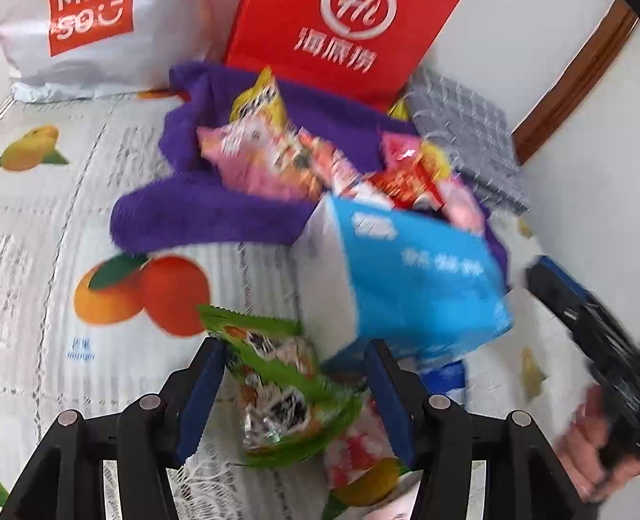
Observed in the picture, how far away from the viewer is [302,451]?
11.4 centimetres

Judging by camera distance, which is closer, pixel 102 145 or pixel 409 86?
pixel 102 145

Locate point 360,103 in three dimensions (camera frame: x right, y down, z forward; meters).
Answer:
(0.054, -0.192, 0.330)

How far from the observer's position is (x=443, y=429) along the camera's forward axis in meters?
0.064

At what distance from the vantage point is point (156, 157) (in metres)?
0.196

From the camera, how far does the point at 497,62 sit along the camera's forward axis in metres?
0.409

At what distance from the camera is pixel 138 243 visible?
0.148 meters

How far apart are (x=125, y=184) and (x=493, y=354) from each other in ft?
1.141

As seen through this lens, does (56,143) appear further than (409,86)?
No

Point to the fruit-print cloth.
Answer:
(10, 233)

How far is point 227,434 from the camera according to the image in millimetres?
124

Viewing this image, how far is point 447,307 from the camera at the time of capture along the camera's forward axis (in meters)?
0.156

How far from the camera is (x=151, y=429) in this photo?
58mm

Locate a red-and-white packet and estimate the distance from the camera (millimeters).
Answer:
(360, 455), 127 millimeters

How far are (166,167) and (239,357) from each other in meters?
0.163

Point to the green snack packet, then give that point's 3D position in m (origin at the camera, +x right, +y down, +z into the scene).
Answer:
(285,392), at (-0.013, 0.053, 0.111)

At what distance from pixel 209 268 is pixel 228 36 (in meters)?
0.294

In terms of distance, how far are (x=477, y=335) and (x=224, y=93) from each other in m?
0.312

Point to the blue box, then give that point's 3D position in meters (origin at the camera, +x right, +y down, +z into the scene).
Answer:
(401, 286), at (0.042, 0.013, 0.148)

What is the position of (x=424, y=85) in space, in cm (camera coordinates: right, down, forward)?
(17.8, -28.6, 40.8)

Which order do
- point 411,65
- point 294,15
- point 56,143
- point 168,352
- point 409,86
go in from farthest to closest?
point 409,86
point 411,65
point 294,15
point 56,143
point 168,352
